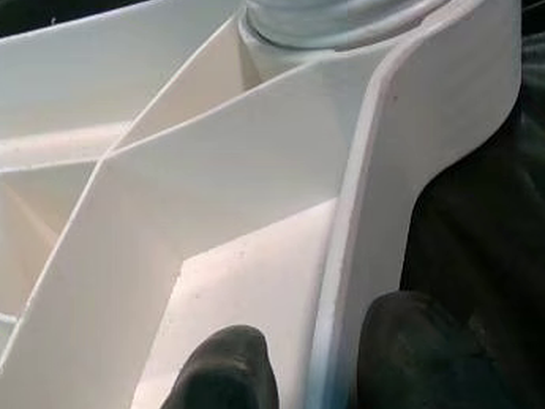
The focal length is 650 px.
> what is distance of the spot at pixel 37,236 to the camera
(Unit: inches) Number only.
6.6
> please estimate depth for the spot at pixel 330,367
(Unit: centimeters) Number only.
8.6
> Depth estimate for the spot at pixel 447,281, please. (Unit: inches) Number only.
5.1
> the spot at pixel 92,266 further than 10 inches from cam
No.
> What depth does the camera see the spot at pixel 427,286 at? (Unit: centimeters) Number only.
13.1
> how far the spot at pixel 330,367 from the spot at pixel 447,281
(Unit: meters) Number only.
0.052
